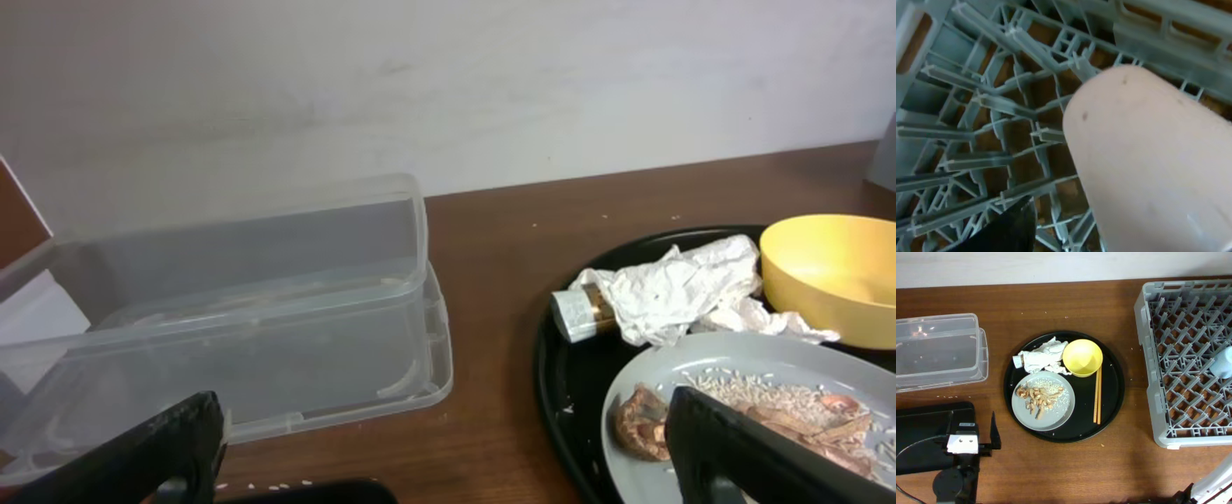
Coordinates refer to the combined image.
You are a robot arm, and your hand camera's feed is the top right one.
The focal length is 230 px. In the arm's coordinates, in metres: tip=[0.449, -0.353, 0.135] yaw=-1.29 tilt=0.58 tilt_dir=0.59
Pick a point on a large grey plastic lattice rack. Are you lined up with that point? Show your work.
Large grey plastic lattice rack: at (976, 124)
Going straight down, the gripper lands at: (1121, 176)
Error right in the picture ≈ -0.158 m
Error up in the picture ≈ 0.051 m
Picture right, in the arm's axes = (cos(yaw), sin(yaw)) = (cos(-1.29), sin(-1.29)) = (0.277, -0.961)
Picture up, in the arm's axes = (-sin(yaw), cos(yaw)) = (0.961, 0.277)
Move = error right × picture right + error up × picture up = -0.158 × (0.277, -0.961) + 0.051 × (0.961, 0.277) = (0.005, 0.166) m
New position = tip + move = (0.449, -0.353) + (0.005, 0.166) = (0.454, -0.187) m
Length of the move = √(0.005² + 0.166²) = 0.166 m
Lined up (within 0.02 m)? 0.166 ≥ 0.02, so no
